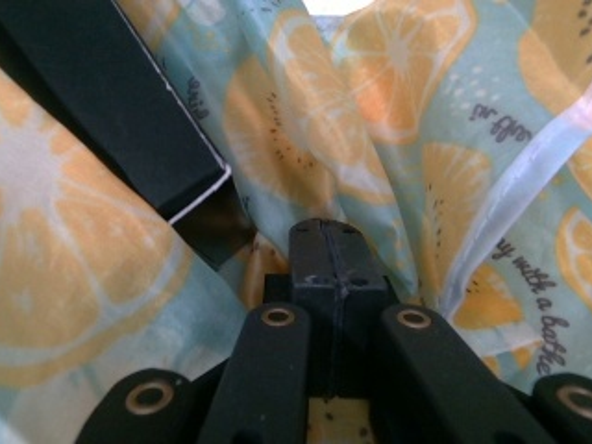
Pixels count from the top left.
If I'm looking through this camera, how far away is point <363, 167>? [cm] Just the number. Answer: 9.7
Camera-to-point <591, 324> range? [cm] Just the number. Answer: 10.9
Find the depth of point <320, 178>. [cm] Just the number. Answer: 10.1
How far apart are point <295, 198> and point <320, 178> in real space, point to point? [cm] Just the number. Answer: 1.0
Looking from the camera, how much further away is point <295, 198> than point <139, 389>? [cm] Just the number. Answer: 5.0
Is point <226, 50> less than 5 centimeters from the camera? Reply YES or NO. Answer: NO.
